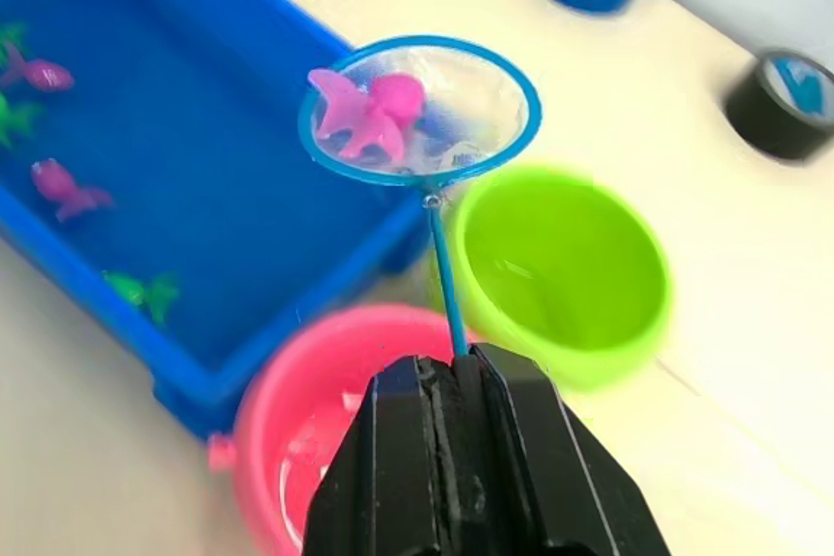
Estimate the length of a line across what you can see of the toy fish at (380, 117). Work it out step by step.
Actual size ~ 3.1 cm
Opposite edges: (325, 113), (418, 120)
Apparent size = sqrt((418 - 325)**2 + (120 - 113)**2) = 93 px
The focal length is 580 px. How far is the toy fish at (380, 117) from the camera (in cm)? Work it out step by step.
Depth = focal length * actual size / apparent size = 580 * 3.1 / 93 = 19.3 cm
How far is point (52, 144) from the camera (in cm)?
30.5
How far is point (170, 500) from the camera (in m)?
0.260
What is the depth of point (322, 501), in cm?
6.3
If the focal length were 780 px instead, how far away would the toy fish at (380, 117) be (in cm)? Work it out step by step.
Depth = focal length * actual size / apparent size = 780 * 3.1 / 93 = 26.0 cm
